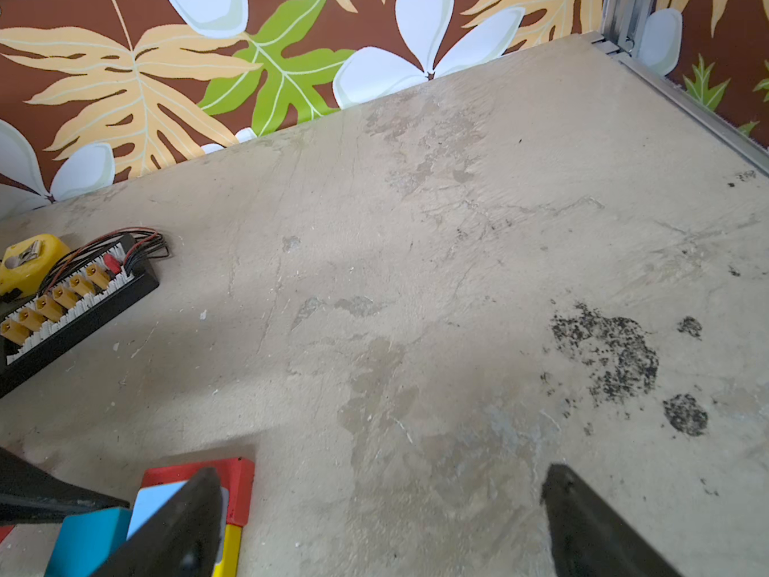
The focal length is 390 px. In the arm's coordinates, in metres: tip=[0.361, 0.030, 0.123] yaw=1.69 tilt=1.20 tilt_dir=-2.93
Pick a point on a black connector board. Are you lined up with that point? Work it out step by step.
Black connector board: pixel (65, 315)
Spot straight below the gripper: (433, 555)
Gap right in the picture ≈ -0.288 m
Gap up in the picture ≈ 0.161 m
Picture right, in the arm's axes = (cos(yaw), sin(yaw)) = (cos(1.69), sin(1.69)) = (-0.119, 0.993)
Picture up, in the arm's axes = (-sin(yaw), cos(yaw)) = (-0.993, -0.119)
Move = gap right × picture right + gap up × picture up = -0.288 × (-0.119, 0.993) + 0.161 × (-0.993, -0.119) = (-0.126, -0.305) m
Goal = tip + move = (0.361, 0.030) + (-0.126, -0.305) = (0.235, -0.275) m
Length of the move = √((-0.126)² + (-0.305)²) = 0.330 m
Lined up (within 0.02 m)? 0.330 ≥ 0.02, so no
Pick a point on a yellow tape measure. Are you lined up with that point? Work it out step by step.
Yellow tape measure: pixel (27, 261)
Spot straight below the gripper: (433, 555)
Gap right in the picture ≈ -0.351 m
Gap up in the picture ≈ 0.217 m
Picture right, in the arm's axes = (cos(yaw), sin(yaw)) = (cos(1.69), sin(1.69)) = (-0.119, 0.993)
Picture up, in the arm's axes = (-sin(yaw), cos(yaw)) = (-0.993, -0.119)
Move = gap right × picture right + gap up × picture up = -0.351 × (-0.119, 0.993) + 0.217 × (-0.993, -0.119) = (-0.174, -0.374) m
Goal = tip + move = (0.361, 0.030) + (-0.174, -0.374) = (0.187, -0.344) m
Length of the move = √((-0.174)² + (-0.374)²) = 0.412 m
Lined up (within 0.02 m)? 0.412 ≥ 0.02, so no
